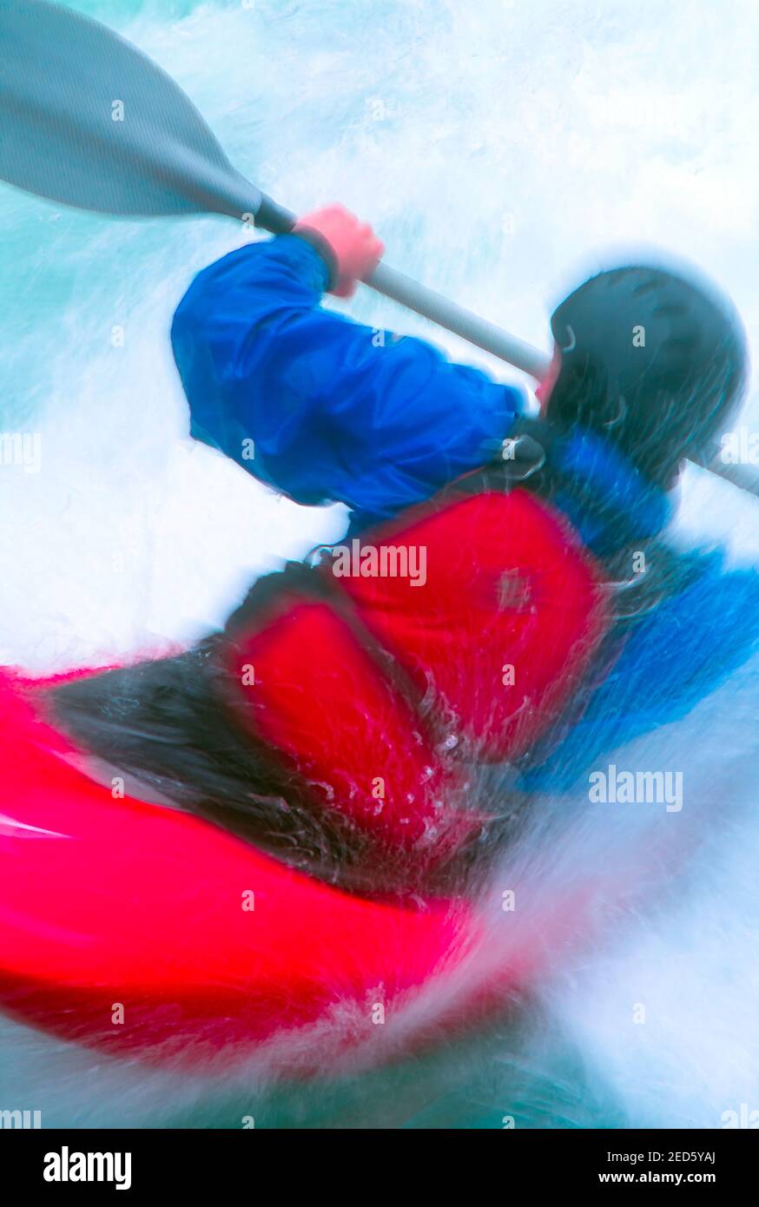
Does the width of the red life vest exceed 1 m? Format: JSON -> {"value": false}
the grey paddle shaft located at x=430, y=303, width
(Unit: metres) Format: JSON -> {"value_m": 0.03}
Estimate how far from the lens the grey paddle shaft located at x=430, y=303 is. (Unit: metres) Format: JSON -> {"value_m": 1.93}
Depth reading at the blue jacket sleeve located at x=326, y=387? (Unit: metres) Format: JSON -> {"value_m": 1.67}
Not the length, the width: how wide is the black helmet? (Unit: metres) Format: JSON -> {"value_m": 0.24}
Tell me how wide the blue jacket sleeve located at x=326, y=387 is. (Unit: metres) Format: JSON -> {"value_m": 0.21}
